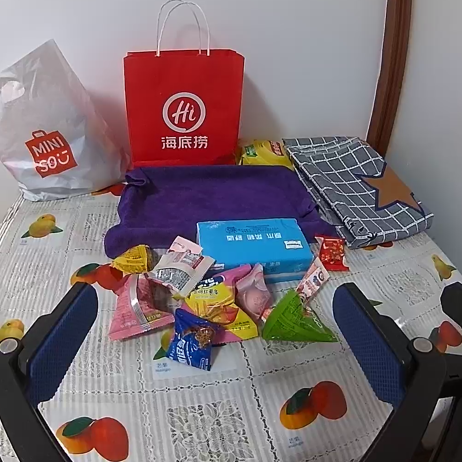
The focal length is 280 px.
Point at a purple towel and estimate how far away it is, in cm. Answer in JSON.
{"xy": [217, 197], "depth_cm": 56.9}
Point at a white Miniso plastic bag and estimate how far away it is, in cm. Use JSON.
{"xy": [46, 133], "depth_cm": 44.8}
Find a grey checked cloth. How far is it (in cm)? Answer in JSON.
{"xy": [355, 188], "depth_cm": 58.3}
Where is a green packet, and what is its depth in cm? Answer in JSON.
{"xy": [295, 320], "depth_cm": 29.7}
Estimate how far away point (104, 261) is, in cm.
41.7
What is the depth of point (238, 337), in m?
0.309
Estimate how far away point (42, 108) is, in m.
0.405
